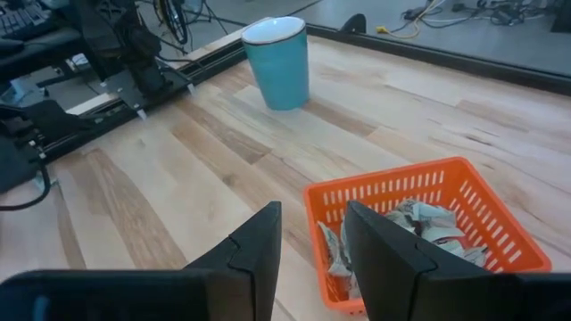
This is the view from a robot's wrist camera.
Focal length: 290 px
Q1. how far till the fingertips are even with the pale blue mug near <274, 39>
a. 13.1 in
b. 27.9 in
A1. a

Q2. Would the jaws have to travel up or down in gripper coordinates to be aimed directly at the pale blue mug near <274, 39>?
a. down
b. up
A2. b

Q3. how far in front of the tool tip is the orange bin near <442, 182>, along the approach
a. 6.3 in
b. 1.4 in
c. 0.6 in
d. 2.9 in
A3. a

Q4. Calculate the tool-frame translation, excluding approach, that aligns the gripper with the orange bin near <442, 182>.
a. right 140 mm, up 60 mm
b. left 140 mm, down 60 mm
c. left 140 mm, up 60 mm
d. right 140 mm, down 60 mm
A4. d

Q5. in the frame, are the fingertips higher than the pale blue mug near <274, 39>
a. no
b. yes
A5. a

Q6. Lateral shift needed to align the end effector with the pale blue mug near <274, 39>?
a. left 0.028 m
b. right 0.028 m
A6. a

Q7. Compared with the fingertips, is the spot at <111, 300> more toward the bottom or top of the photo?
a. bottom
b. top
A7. a

